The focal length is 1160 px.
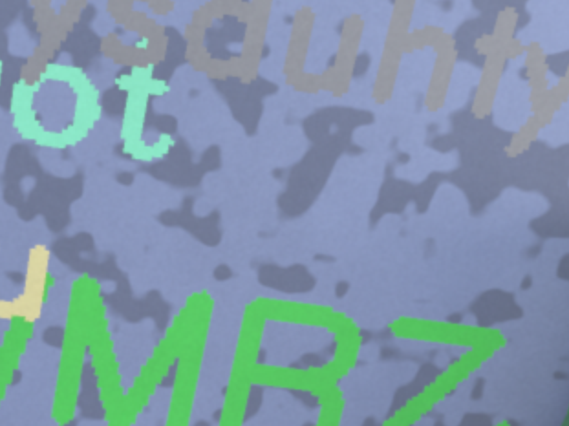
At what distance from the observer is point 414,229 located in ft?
0.606

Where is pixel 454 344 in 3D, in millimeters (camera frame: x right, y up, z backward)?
(27, -21, -193)

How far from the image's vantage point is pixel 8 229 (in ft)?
0.569

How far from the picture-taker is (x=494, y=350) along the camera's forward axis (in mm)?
194

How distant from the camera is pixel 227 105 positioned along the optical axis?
0.566ft

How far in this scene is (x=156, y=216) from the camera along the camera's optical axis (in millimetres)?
177

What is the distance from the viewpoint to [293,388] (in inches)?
7.52

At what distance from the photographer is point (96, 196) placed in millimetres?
174

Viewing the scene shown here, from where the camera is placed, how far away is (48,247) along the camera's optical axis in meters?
0.176

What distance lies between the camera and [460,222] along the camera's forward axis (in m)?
0.185
